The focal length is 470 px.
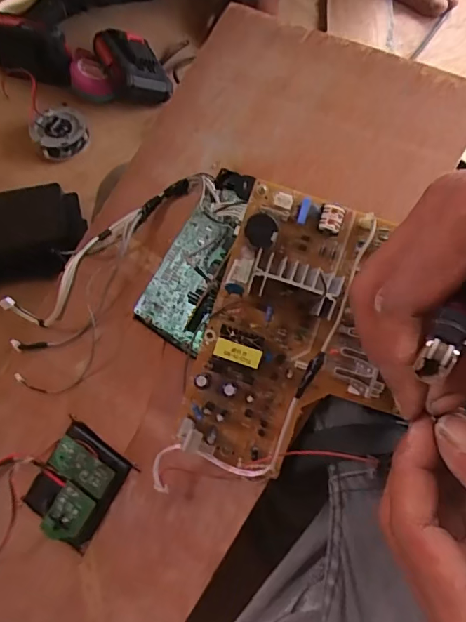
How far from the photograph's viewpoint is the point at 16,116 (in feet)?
2.031

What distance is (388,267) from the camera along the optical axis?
19.9 centimetres

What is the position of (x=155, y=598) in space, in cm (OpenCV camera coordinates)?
(-5.6, 20.9, 34.2)

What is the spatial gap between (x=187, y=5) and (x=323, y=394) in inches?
26.79

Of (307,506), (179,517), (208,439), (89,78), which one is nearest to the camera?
(208,439)

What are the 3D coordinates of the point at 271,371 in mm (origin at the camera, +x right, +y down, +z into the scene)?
(27, 42, 328)

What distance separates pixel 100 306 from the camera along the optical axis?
398mm

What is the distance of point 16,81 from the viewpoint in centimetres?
63.4

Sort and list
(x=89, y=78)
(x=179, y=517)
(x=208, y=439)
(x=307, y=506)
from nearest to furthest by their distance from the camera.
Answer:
(x=208, y=439) → (x=179, y=517) → (x=307, y=506) → (x=89, y=78)

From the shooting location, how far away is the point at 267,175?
0.391 m

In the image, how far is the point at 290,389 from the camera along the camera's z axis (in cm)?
32.9

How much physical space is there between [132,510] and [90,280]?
7.54 inches

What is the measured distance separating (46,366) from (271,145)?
0.875 ft

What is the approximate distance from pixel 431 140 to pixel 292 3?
1.668 feet

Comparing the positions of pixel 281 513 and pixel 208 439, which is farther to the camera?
pixel 281 513

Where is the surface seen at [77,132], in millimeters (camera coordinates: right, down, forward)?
(-197, -226, 594)

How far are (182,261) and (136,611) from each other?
264 millimetres

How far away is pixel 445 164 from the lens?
346 mm

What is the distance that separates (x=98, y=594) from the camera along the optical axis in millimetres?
355

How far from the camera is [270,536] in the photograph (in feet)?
1.338

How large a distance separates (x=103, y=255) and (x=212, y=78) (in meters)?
0.184

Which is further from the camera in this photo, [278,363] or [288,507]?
[288,507]
